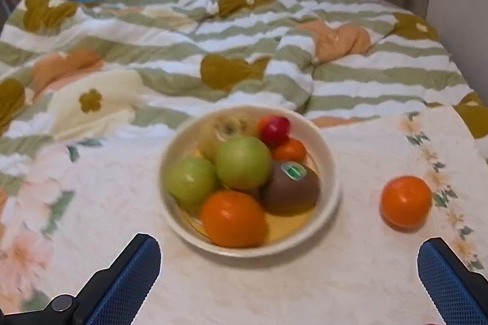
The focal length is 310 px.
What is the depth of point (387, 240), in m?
0.31
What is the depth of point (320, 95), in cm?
76.5
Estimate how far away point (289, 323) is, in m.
0.25
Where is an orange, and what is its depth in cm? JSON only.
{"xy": [232, 217], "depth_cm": 26.8}
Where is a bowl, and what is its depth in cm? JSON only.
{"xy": [181, 144], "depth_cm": 35.6}
